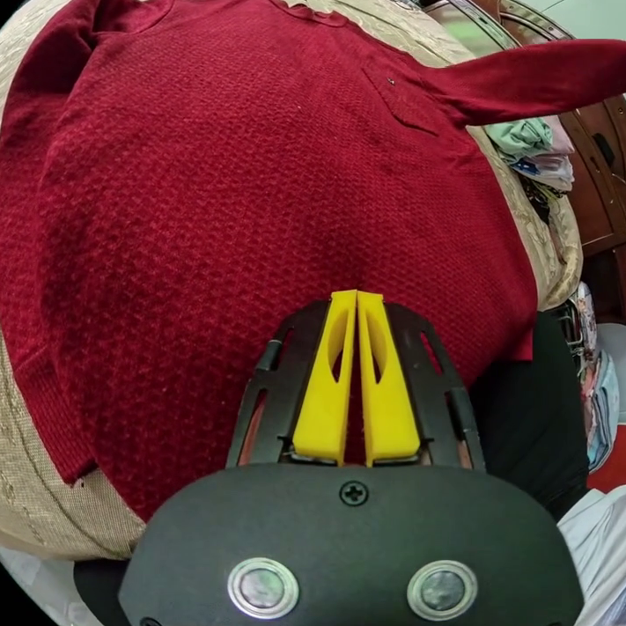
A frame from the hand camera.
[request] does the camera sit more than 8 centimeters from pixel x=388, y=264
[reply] yes
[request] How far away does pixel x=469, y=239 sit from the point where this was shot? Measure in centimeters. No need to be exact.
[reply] It's 25 centimeters away.
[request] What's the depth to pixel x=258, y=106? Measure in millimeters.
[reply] 170 millimeters.
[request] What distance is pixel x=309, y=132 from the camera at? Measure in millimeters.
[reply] Looks like 184 millimeters.
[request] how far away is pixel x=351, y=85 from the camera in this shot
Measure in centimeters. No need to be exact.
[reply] Estimated at 23 centimeters.
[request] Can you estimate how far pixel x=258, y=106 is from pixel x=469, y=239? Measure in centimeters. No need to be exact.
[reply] About 27 centimeters apart.
